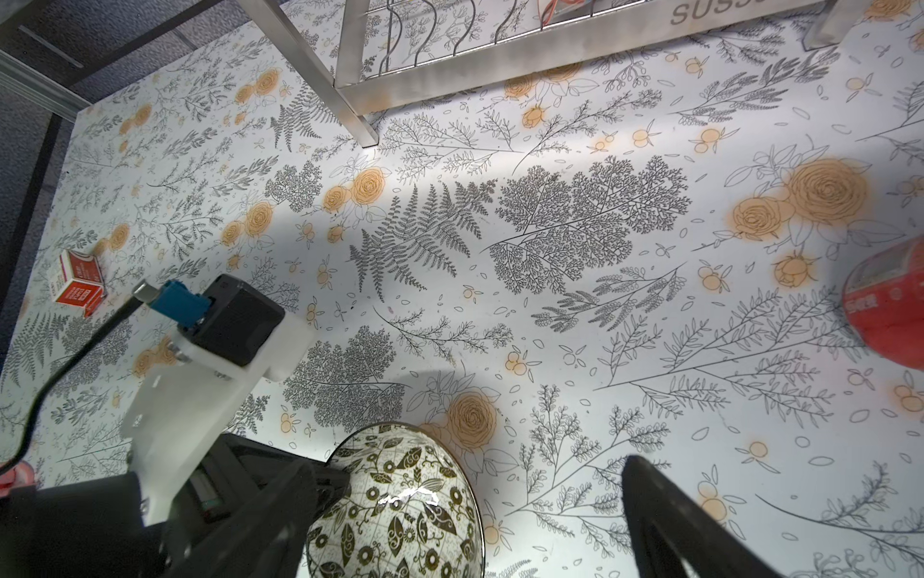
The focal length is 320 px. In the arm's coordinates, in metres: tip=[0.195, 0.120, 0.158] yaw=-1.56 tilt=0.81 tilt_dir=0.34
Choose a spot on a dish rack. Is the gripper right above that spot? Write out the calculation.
Dish rack: at (367, 81)
Going straight down, the gripper lands at: (536, 428)
Error right in the picture ≈ -0.120 m
Error up in the picture ≈ 0.261 m
Picture right, in the arm's axes = (cos(yaw), sin(yaw)) = (cos(-1.56), sin(-1.56)) = (0.011, -1.000)
Picture up, in the arm's axes = (-sin(yaw), cos(yaw)) = (1.000, 0.011)
Move = error right × picture right + error up × picture up = -0.120 × (0.011, -1.000) + 0.261 × (1.000, 0.011) = (0.260, 0.123) m
New position = tip + move = (0.195, 0.120) + (0.260, 0.123) = (0.455, 0.243) m
Length of the move = √(0.260² + 0.123²) = 0.288 m
Lined up (within 0.02 m)? 0.288 ≥ 0.02, so no
